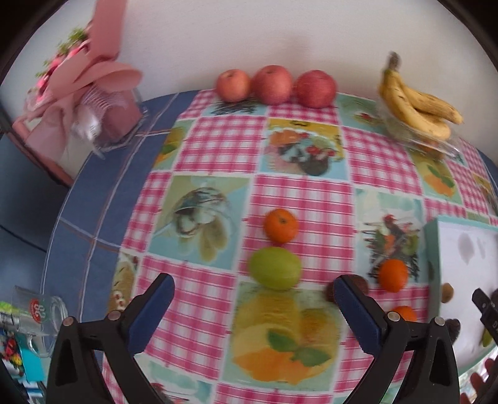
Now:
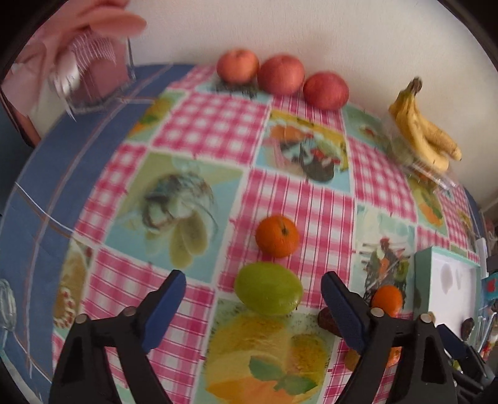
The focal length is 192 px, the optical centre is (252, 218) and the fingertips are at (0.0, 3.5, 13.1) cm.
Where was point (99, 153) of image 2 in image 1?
[131, 183]
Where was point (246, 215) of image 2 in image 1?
[255, 214]
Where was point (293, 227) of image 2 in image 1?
[292, 217]
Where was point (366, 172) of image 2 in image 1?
[363, 157]
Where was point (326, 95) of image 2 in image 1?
[314, 94]
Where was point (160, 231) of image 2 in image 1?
[190, 235]
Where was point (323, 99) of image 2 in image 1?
[313, 98]
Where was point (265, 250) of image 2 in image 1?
[271, 239]
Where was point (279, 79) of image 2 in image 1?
[269, 90]
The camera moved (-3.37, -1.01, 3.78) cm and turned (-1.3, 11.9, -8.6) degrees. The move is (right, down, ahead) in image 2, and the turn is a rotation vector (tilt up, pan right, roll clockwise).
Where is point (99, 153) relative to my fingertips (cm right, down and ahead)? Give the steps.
Same point in image 1: (131, 183)
Lens distortion: too large to triangulate
Estimated depth ≈ 18.0 cm
Right of the camera ≈ -19.9 cm
Down from the camera ≈ -8.6 cm
From the fingertips = (right, down, depth) - fingertips = (-19.9, -8.6, 18.0) - (0.0, 3.5, 13.1) = (-19.9, -12.1, 4.9) cm
Between the fingers? no
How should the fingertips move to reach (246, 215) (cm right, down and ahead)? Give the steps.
Same point in image 1: (255, 214)
Lens distortion: small
Without the rotation = (255, 214) rotated by (1.3, -11.9, 8.6) degrees = (216, 207)
Disparity in x = 216 - 246 = -30 px
Pixels from centre = 216 - 252 = -36 px
Depth = (focal length * move right - pixels from centre * move ahead) / disparity = (192 * (-3.37) - (-36) * 3.78) / (-30) = (-647.04 - (-136.08)) / (-30) = -510.96 / (-30) = 17.0 cm
Right of the camera = (x - centre x) * depth / focal length = (246 - 252) * 17.0 / 192 = -0.5 cm
Down from the camera = (y - centre y) * depth / focal length = (215 - 218) * 17.0 / 192 = -0.3 cm
From the fingertips = (right, down, depth) - fingertips = (-0.5, -0.3, 17.0) - (0.0, 3.5, 13.1) = (-0.5, -3.8, 3.9) cm
Between the fingers? no
